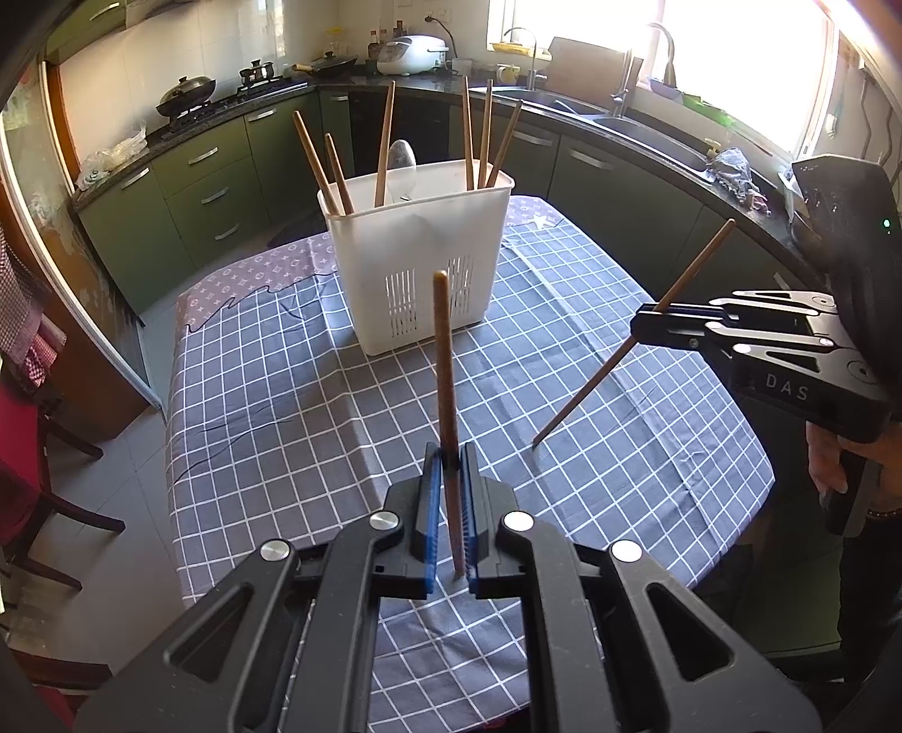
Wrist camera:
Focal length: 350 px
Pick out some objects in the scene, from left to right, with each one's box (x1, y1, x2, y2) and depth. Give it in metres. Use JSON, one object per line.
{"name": "white plastic basket", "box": [319, 161, 514, 356], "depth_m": 0.244}
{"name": "metal sink", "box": [471, 87, 610, 118], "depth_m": 0.870}
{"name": "metal sink", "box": [583, 116, 707, 176], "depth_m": 0.801}

